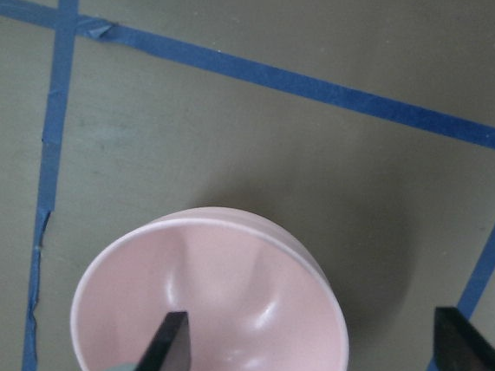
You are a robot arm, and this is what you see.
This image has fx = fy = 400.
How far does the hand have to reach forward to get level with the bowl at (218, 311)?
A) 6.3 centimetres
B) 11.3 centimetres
A

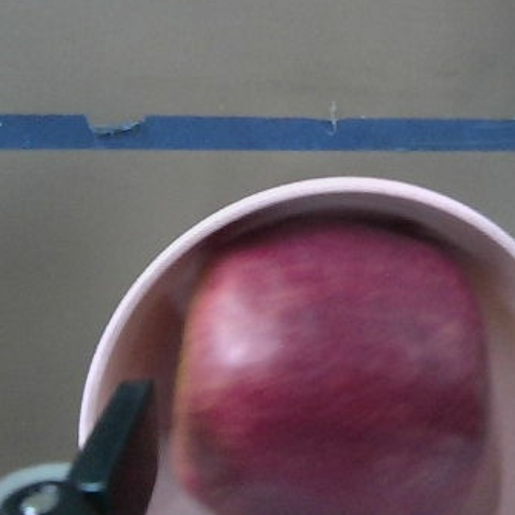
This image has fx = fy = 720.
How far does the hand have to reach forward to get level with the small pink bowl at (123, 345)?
0.6 centimetres

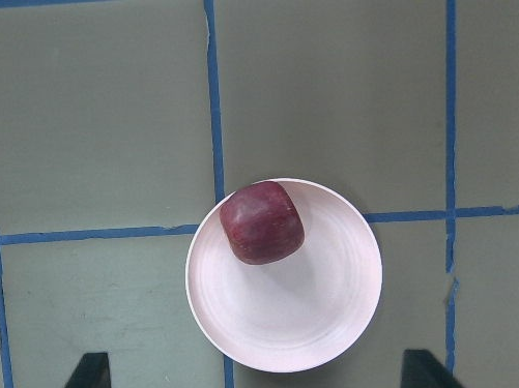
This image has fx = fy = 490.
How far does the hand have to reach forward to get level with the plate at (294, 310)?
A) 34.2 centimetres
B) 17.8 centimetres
A

